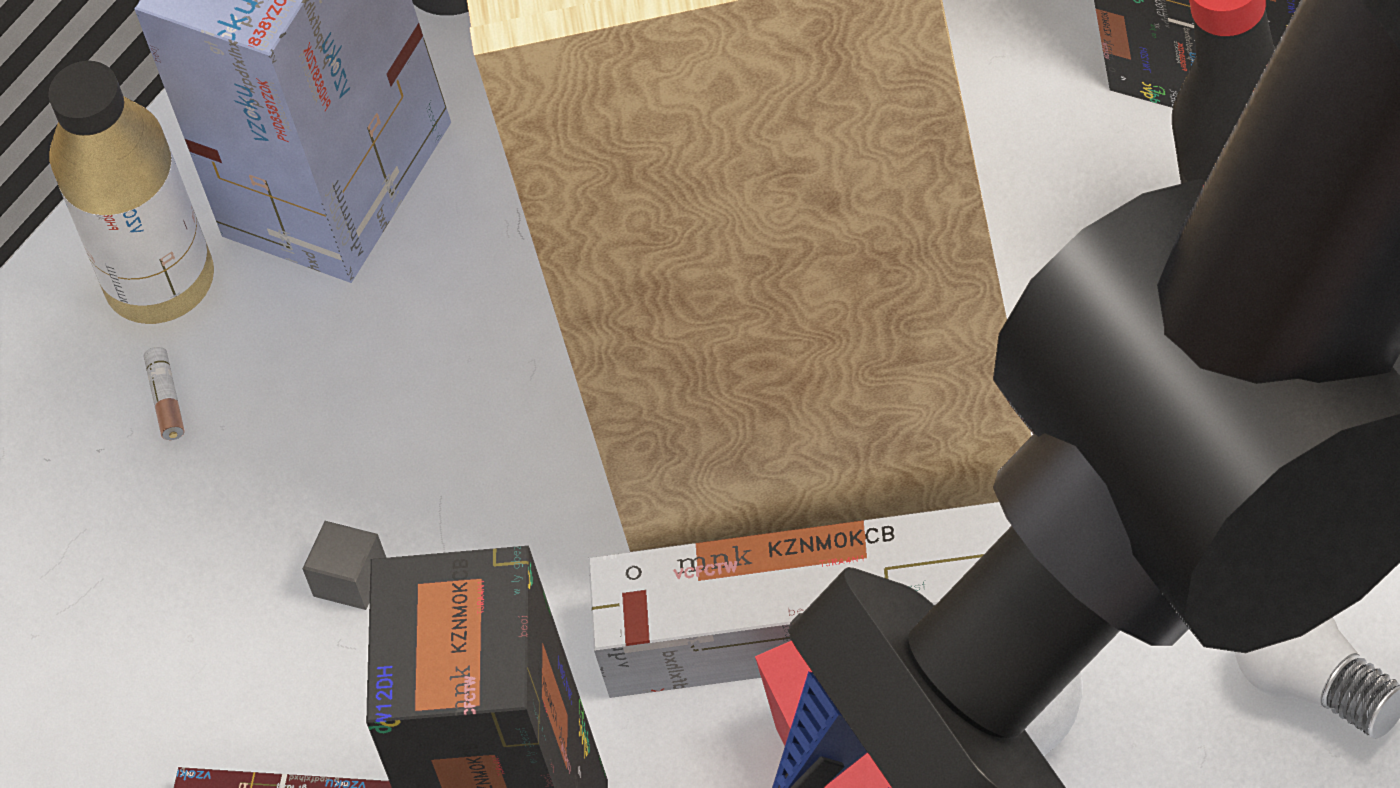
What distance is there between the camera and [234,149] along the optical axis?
9.139ft

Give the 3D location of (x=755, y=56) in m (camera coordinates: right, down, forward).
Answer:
(0.021, -0.127, 2.429)

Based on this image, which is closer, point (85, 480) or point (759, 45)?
point (759, 45)

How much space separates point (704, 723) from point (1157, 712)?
189mm

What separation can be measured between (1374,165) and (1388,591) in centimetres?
61.8

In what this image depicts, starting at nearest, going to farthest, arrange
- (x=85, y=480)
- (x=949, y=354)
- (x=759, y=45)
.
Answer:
1. (x=759, y=45)
2. (x=949, y=354)
3. (x=85, y=480)

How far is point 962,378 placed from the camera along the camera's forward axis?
2627 mm

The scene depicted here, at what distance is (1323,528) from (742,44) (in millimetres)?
373

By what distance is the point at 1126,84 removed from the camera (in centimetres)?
282.2

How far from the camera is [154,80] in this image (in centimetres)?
387.8

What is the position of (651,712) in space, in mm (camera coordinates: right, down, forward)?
(-20, 133, 2696)

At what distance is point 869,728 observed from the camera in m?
2.213

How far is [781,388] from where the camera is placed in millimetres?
2615

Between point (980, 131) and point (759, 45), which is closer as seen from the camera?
point (759, 45)

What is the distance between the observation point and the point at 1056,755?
2655mm

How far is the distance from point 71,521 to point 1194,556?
2.613ft

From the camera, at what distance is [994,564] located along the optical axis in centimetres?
220.3

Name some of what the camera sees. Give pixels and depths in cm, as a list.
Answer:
- bottle (126, 198): 276.6 cm
- battery (164, 393): 281.0 cm
